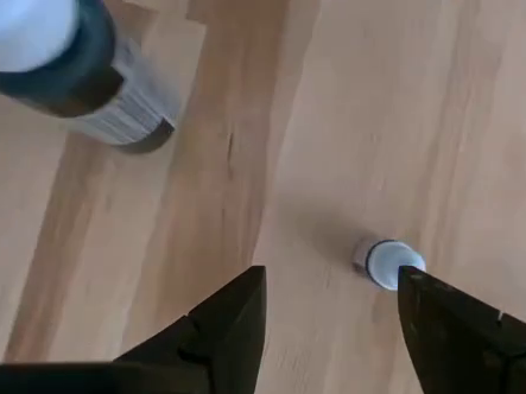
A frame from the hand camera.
Do I correct left or right to get aligned with the white cap at (10, 35)?
Answer:
Left!
What depth would a depth sensor at the camera report for the white cap at (10, 35)?
Answer:
Depth: 72 millimeters.
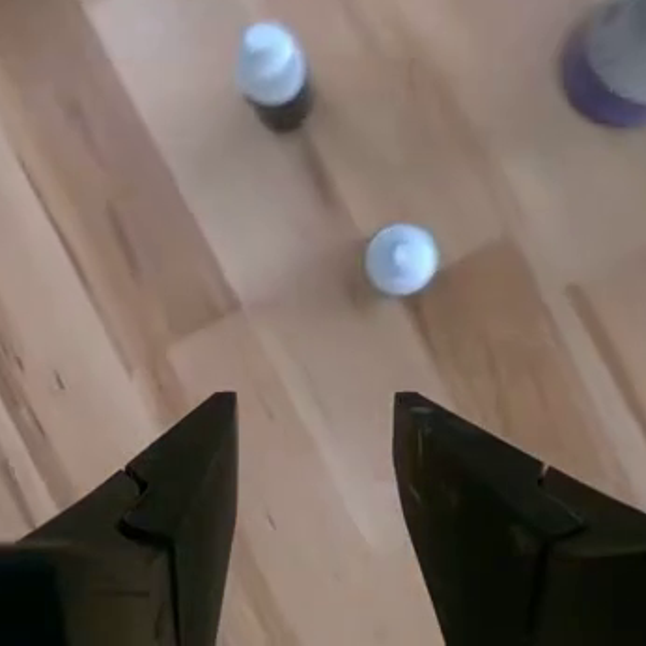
What depth would a depth sensor at the camera report for the tiny bottle at (273, 66)?
Answer:
Depth: 145 millimeters.
